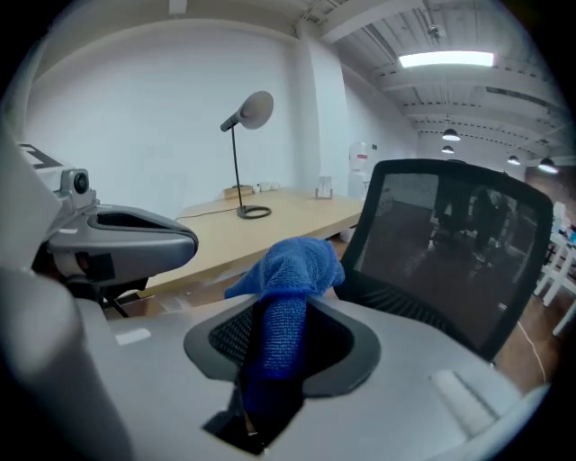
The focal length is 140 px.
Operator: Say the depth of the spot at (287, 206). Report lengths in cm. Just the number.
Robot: 69.8
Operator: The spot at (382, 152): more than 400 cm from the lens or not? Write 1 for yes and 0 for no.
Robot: 0
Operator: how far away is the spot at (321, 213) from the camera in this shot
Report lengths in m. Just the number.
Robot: 0.561
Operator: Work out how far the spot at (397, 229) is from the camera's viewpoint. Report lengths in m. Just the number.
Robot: 0.287
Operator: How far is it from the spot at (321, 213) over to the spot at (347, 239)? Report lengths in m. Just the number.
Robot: 1.314
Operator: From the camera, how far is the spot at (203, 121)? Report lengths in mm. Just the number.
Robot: 843
